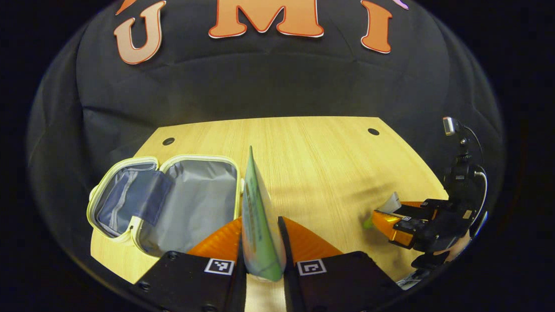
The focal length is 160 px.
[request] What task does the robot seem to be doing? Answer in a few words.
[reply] Packing items into a case
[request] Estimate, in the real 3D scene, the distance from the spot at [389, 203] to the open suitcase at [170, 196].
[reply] 51.1 centimeters.
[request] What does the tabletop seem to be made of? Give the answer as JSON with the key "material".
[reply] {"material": "wood"}
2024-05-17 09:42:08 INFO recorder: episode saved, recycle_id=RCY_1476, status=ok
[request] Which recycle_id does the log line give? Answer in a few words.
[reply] RCY_1476
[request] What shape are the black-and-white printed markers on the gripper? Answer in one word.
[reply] Square
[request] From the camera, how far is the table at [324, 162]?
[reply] 48.2 centimeters.
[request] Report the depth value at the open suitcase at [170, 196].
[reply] 34.5 centimeters.
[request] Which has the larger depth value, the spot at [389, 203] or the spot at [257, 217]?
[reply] The spot at [389, 203].
